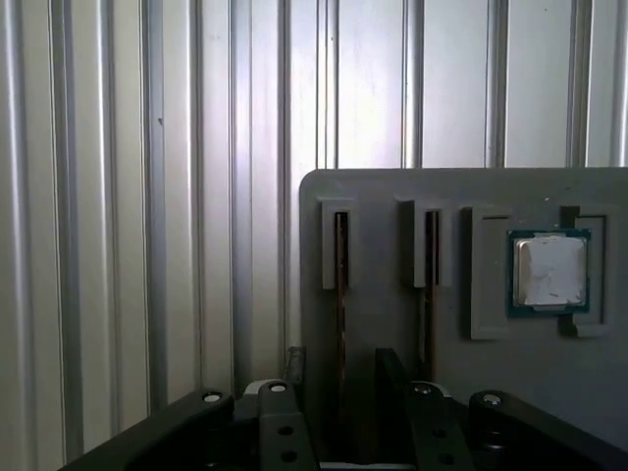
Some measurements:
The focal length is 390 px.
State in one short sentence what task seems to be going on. The gripper seems to be picking up or placing computer parts in a holder.
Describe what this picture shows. A black gripper is over a grey plastic holder with two thin upright boards in slots and a square processor chip, all on a ridged silvery metal surface.
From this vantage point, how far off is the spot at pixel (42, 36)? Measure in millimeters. 171 mm.
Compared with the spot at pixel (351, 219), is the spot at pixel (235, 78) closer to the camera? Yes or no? No.
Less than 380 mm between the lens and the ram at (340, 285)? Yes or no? Yes.
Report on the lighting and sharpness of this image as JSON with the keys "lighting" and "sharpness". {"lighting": "uneven, with bright reflections on the metal at the top and a dark gripper at the bottom", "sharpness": "slightly soft"}
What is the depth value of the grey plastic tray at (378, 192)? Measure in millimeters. 170 mm.
